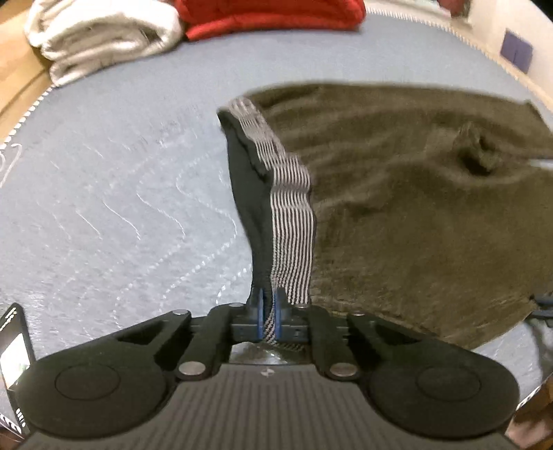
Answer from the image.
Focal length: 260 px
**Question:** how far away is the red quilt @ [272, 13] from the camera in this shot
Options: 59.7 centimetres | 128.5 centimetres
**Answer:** 59.7 centimetres

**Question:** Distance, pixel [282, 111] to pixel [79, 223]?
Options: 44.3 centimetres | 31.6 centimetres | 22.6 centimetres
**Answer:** 31.6 centimetres

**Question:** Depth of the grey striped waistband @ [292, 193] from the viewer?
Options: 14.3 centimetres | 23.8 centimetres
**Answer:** 23.8 centimetres

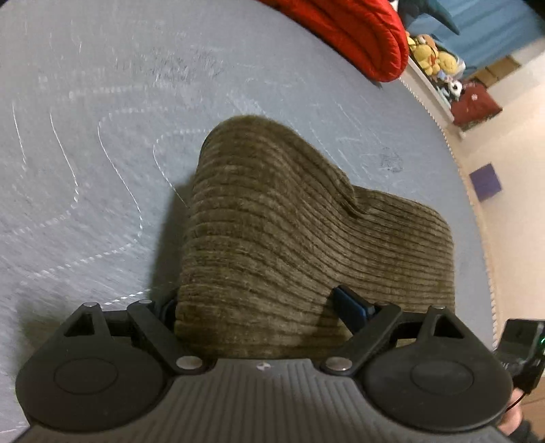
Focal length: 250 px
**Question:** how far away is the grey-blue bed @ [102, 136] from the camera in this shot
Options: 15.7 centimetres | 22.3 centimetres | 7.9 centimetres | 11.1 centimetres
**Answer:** 22.3 centimetres

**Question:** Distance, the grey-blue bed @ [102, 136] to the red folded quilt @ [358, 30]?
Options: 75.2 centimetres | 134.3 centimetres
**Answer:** 75.2 centimetres

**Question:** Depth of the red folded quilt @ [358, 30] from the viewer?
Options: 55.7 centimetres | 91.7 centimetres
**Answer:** 55.7 centimetres

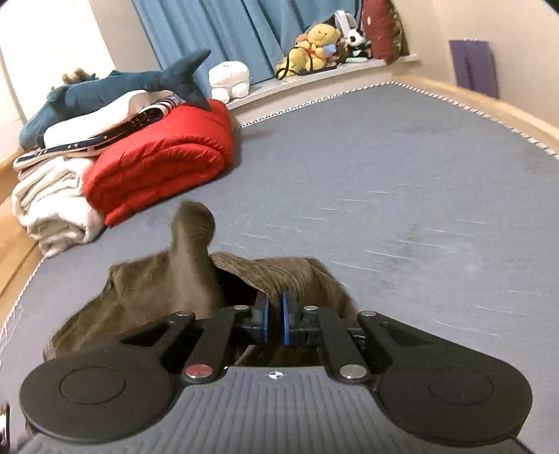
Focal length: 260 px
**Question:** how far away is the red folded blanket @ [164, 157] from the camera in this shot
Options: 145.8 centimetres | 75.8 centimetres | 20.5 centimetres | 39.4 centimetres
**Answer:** 75.8 centimetres

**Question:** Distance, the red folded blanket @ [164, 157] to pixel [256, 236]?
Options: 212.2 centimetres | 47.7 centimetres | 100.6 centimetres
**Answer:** 47.7 centimetres

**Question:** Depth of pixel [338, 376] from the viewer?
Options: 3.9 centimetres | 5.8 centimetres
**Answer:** 5.8 centimetres

